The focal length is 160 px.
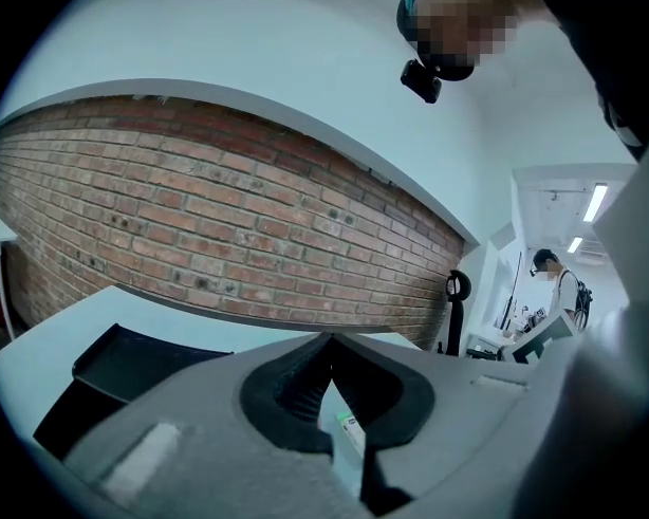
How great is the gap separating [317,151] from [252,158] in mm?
228

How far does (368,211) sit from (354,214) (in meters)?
0.067

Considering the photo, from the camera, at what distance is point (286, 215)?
507 millimetres

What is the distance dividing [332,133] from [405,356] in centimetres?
55.2

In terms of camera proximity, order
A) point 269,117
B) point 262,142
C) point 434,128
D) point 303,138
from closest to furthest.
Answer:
point 269,117 < point 262,142 < point 303,138 < point 434,128

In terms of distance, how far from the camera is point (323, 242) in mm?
569

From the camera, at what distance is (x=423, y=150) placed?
0.522 metres

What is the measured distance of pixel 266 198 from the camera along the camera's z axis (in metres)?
0.474

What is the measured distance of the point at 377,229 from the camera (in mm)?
649

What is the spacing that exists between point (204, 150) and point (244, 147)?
131mm

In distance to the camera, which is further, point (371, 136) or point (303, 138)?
point (303, 138)

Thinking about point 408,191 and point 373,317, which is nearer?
point 408,191

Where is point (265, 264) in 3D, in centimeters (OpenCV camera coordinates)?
(-19.2, 1.8, 50.5)

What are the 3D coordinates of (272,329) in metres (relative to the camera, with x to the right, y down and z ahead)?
(-0.167, 0.223, 0.474)

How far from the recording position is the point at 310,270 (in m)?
0.565

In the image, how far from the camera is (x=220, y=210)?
428 millimetres

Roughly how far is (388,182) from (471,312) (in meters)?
1.049

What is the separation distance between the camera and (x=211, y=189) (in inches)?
16.04

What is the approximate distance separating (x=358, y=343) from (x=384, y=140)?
60.9cm

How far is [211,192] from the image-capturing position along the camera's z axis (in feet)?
1.342

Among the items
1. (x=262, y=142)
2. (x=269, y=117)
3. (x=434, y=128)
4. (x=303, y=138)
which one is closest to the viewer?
(x=269, y=117)

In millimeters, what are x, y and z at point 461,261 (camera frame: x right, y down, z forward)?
(1034, 22, 985)
